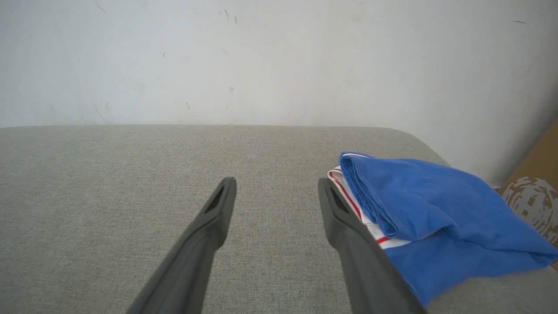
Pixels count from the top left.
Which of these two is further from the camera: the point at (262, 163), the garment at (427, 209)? the point at (262, 163)
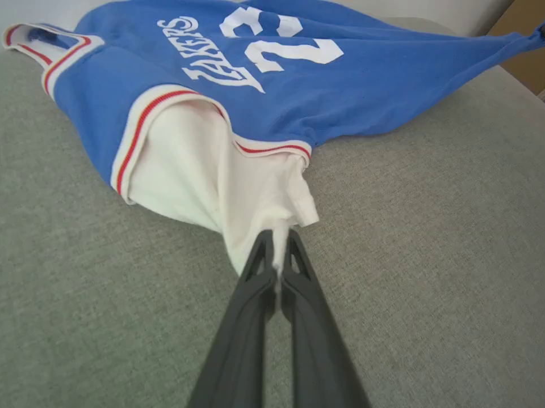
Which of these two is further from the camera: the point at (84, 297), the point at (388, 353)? the point at (388, 353)
